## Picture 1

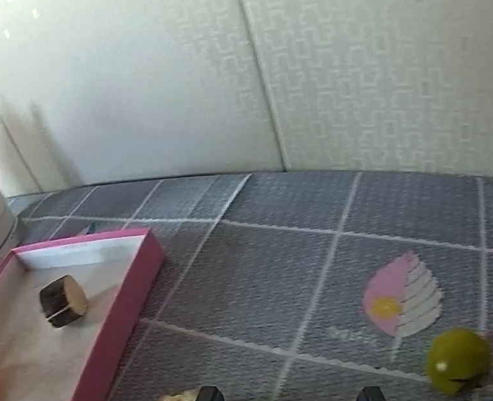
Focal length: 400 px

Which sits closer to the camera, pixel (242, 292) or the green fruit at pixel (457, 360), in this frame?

the green fruit at pixel (457, 360)

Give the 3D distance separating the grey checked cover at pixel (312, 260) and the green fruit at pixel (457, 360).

~0.13 metres

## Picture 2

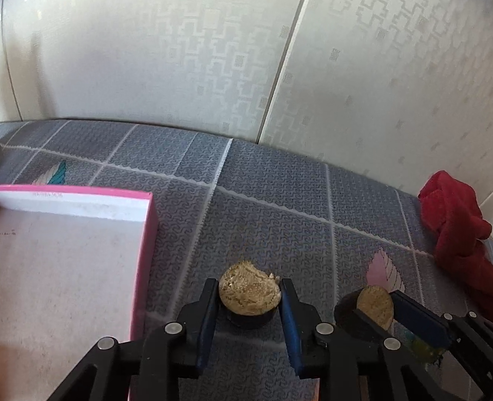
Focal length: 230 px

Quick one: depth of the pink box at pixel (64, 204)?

~0.12 metres

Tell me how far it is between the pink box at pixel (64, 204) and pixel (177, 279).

~0.10 metres

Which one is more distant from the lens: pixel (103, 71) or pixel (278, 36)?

pixel (103, 71)

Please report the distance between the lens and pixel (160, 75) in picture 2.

~0.19 metres

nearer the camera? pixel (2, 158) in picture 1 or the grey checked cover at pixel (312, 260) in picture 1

the grey checked cover at pixel (312, 260) in picture 1

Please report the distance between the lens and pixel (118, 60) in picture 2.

~0.17 metres

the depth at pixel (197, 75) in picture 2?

~0.19 metres

